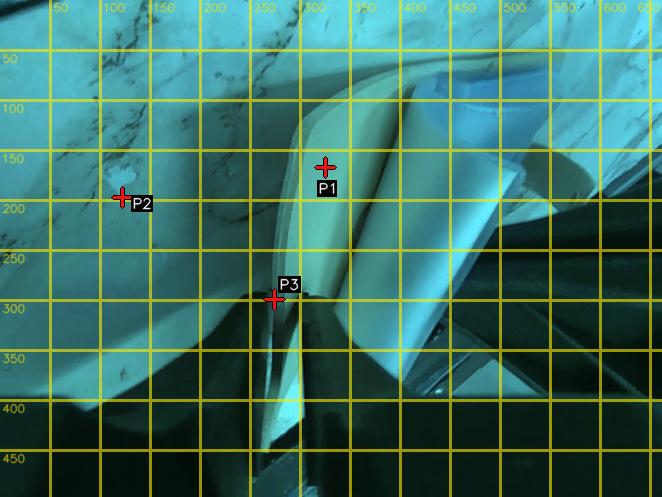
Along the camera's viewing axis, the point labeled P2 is 11.0 cm out.
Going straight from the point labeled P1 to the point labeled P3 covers 3.9 cm.
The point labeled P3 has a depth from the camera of 14.5 cm.
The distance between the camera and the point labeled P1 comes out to 13.6 cm.
